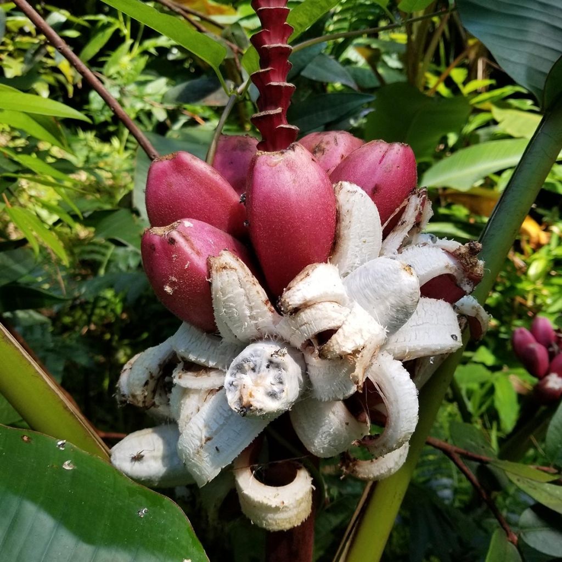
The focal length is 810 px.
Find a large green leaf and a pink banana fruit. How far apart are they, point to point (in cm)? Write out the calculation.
Large green leaf: pixel (414, 118), depth ~ 61.1 cm
Pink banana fruit: pixel (186, 267), depth ~ 37.0 cm
Difference across the image ~ 18.4 cm
Depth difference = 61.1 - 37.0 = 24.1 cm
Straight-line distance = sqrt(difference across the image**2 + depth difference**2) = sqrt(18.4**2 + 24.1**2) = 30.3 cm
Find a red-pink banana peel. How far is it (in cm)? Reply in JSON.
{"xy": [288, 213], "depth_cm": 36.8}
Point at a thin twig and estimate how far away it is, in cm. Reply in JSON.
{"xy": [369, 30], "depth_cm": 47.2}
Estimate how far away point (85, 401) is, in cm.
74.6
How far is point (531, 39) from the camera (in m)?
0.468
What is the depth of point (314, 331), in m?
0.358
